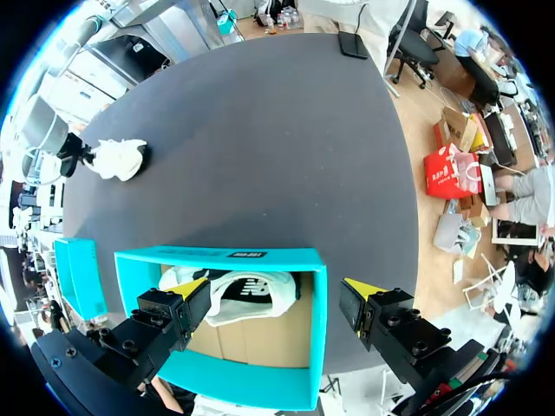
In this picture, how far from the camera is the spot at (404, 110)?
102 centimeters
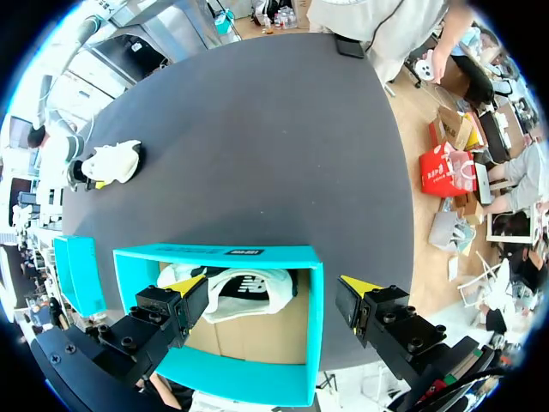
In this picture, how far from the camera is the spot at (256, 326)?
33 centimeters
